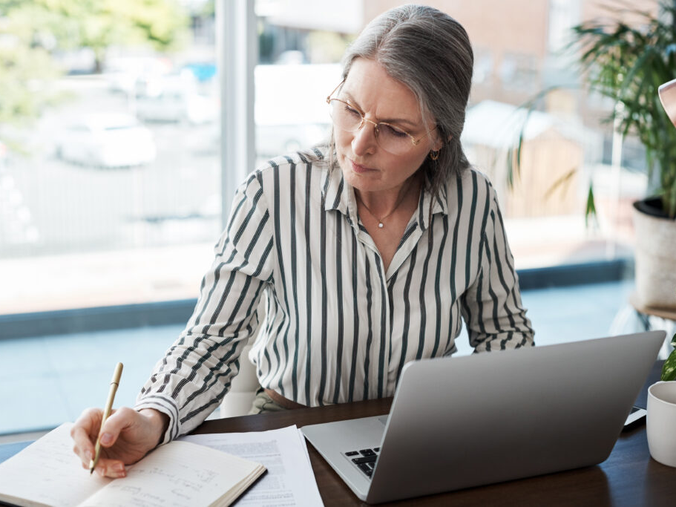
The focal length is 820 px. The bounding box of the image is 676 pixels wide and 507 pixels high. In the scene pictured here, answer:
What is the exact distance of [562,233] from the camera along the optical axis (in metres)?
4.35

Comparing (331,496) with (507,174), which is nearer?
(331,496)

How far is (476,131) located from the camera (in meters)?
3.83

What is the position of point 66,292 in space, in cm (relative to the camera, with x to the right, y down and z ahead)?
(-110, 16, 330)

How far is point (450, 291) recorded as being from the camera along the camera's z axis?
158cm

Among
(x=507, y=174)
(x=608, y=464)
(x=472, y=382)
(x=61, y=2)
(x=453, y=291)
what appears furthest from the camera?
(x=507, y=174)

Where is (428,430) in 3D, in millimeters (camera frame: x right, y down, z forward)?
(113, 220, 1022)

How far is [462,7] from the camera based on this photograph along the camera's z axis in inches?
141

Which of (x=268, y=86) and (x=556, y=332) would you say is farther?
(x=556, y=332)

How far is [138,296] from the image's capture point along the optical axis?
11.4ft

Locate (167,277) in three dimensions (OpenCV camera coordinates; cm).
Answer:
(-73, 11, 350)

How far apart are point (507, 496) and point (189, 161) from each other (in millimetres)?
2469

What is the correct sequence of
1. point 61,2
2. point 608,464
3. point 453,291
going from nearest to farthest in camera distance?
point 608,464 → point 453,291 → point 61,2

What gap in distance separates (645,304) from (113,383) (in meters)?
2.63

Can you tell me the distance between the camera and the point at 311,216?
153 cm

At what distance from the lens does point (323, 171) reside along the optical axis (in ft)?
5.12

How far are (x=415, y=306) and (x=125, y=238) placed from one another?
6.75ft

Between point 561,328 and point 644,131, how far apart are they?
1.17 meters

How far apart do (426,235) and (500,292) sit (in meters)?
0.20

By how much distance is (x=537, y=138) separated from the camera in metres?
4.07

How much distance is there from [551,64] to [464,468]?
3.18m

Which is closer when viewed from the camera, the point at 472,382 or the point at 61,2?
the point at 472,382

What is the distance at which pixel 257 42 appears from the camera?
3.17 m
